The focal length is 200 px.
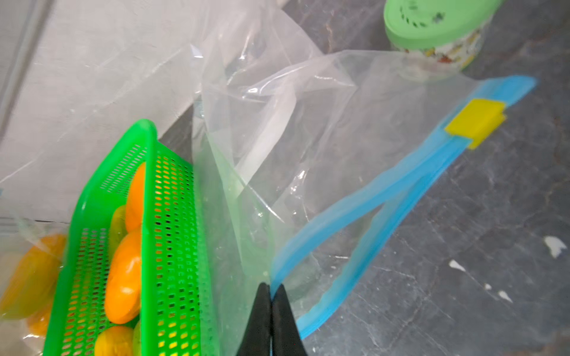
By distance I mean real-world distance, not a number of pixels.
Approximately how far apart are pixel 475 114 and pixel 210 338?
0.986 ft

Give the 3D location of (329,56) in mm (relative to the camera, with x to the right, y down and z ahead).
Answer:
(64, -132, 230)

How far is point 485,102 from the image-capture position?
14.4cm

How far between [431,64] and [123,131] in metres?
0.547

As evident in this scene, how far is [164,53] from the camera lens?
0.350 meters

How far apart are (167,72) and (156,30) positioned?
0.066 metres

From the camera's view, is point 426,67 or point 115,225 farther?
point 115,225

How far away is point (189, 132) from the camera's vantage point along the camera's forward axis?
38.0 cm

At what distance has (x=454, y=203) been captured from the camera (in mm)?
145

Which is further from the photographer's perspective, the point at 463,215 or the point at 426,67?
the point at 426,67

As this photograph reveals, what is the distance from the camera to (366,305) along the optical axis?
0.524 ft

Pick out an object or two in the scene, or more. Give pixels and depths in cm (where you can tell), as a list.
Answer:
- counter (462, 246): 13.7 cm
- green-lidded container (432, 24): 13.8 cm
- yellow slider (475, 123): 14.2 cm
- green basket (145, 136)
- zip-top bag (308, 138)

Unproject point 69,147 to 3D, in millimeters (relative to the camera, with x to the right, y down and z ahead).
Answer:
(-456, -65, 443)

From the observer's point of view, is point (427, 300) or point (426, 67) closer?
point (427, 300)

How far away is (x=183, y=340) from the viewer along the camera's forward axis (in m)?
0.180

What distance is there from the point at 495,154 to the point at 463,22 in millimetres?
86

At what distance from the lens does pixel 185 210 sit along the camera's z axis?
0.838 ft

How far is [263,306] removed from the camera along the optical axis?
0.248ft
